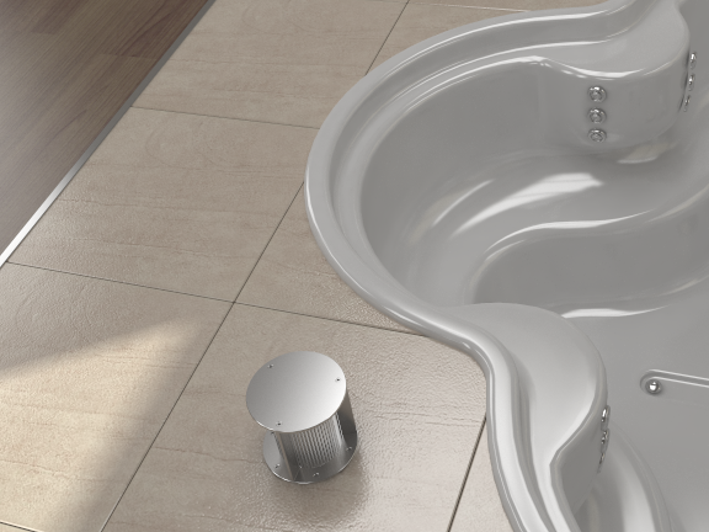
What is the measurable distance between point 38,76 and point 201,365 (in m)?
1.06

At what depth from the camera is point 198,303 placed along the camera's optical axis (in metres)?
1.96

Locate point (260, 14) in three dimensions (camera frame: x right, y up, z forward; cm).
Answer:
(-23, 62, 264)

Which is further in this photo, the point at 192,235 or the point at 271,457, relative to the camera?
the point at 192,235

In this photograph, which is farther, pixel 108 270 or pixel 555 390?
pixel 108 270

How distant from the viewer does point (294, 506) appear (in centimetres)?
164

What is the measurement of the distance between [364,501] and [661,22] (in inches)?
55.7

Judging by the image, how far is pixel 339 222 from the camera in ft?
6.99

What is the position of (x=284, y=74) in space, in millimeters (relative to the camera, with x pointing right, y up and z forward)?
(-157, 431, 2441)

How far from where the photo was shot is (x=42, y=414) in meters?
1.83

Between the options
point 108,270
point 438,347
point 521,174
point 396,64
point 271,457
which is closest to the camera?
point 271,457

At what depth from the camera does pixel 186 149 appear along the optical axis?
2.29m

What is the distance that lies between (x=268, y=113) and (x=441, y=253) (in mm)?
519

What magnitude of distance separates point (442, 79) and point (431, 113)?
8cm

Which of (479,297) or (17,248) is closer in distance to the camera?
(17,248)

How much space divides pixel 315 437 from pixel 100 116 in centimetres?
111

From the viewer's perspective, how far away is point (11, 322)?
6.56ft

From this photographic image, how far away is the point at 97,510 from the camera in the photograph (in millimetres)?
1683

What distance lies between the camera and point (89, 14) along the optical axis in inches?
109

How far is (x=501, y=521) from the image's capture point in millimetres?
1568

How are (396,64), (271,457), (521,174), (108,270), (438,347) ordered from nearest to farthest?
(271,457), (438,347), (108,270), (396,64), (521,174)

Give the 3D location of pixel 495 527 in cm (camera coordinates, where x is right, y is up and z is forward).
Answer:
(20, -37, 156)

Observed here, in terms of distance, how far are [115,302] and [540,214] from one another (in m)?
1.06
